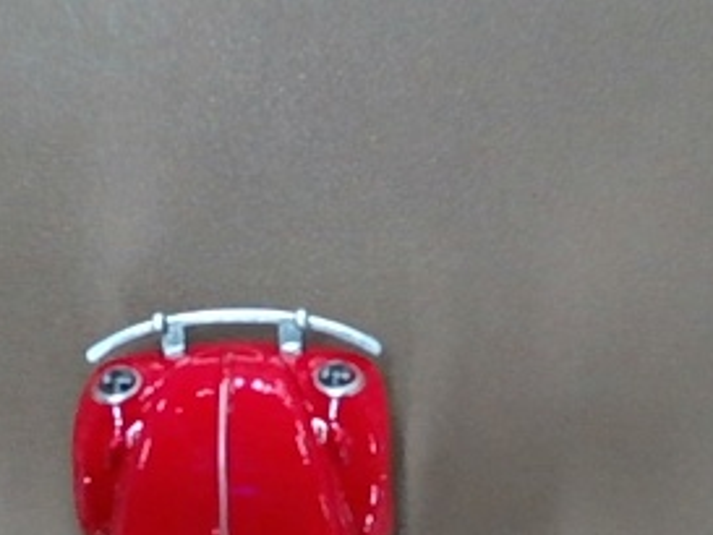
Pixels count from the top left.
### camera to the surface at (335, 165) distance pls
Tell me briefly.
Along the camera's viewing axis, the surface at (335, 165) is 0.155 meters out.

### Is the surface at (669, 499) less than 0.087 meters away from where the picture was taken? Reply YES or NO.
NO.

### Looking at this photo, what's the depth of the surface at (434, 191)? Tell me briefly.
The estimated depth of the surface at (434, 191) from the camera is 0.156 meters.

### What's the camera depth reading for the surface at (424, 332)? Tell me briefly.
The surface at (424, 332) is at a depth of 0.156 meters.

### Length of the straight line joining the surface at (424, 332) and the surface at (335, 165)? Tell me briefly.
The distance from the surface at (424, 332) to the surface at (335, 165) is 0.029 meters.

